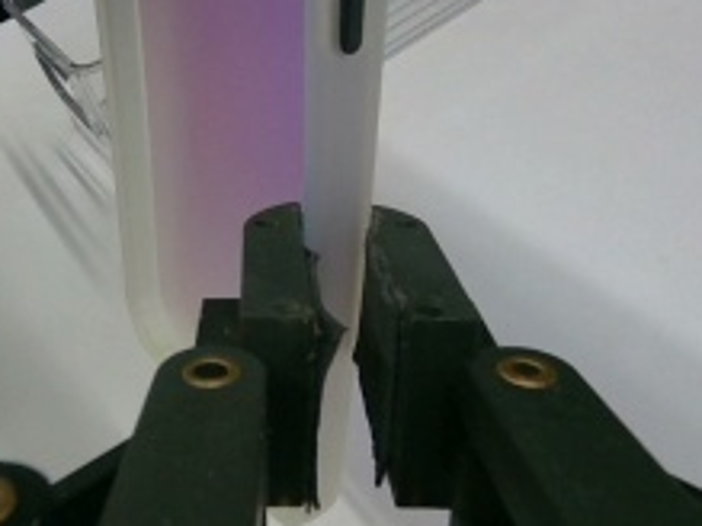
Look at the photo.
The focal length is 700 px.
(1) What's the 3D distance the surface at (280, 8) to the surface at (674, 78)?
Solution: 21.6 centimetres
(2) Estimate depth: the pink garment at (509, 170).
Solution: Not in frame
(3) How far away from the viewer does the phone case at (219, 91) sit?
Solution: 16.4 centimetres
